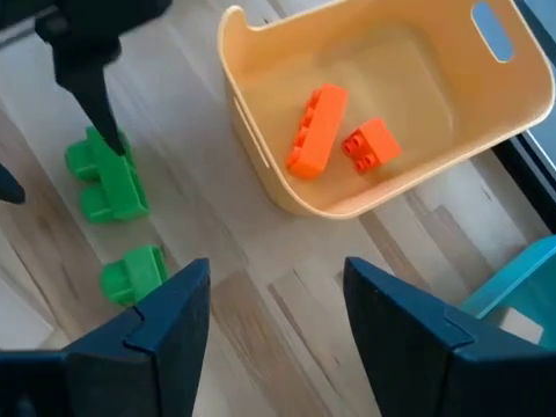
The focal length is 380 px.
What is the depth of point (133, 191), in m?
0.243
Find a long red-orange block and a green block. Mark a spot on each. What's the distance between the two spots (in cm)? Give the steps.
Long red-orange block: pixel (324, 105), depth ≈ 27.6 cm
Green block: pixel (114, 198), depth ≈ 24.3 cm
Offset in the image plane ≈ 15.9 cm
Depth offset = 27.6 - 24.3 = 3.3 cm
Straight-line distance = √(offset in the image plane² + depth offset²) = √(15.9² + 3.3²) = 16.2 cm
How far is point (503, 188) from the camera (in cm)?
32.0
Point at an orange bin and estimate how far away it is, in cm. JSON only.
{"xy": [399, 50], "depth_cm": 32.6}
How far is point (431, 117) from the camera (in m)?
0.317
